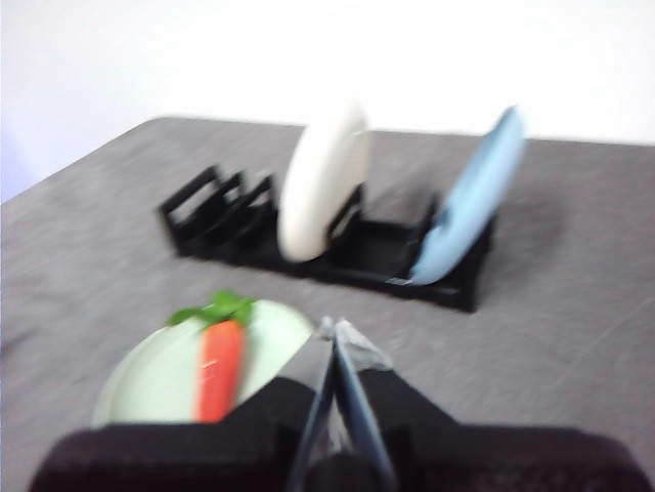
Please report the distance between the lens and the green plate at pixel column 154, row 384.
About 45.7 centimetres

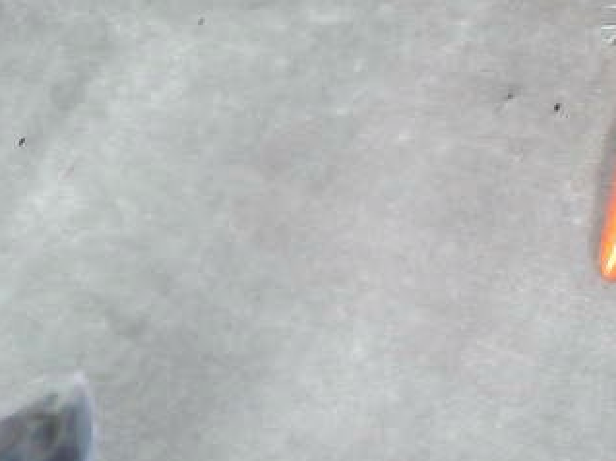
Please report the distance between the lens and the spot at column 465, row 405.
About 35.6 centimetres

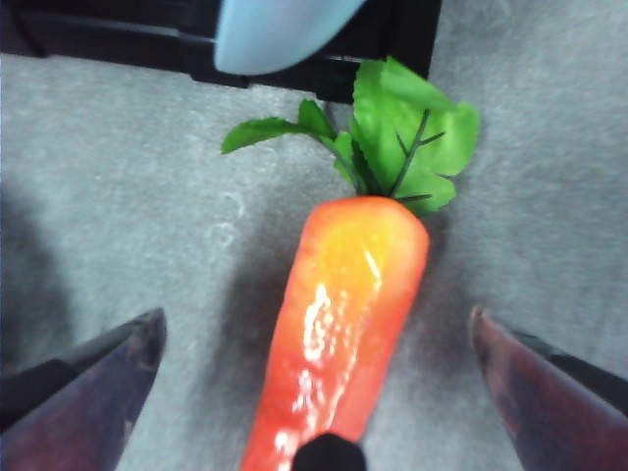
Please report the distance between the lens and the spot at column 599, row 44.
About 17.2 centimetres

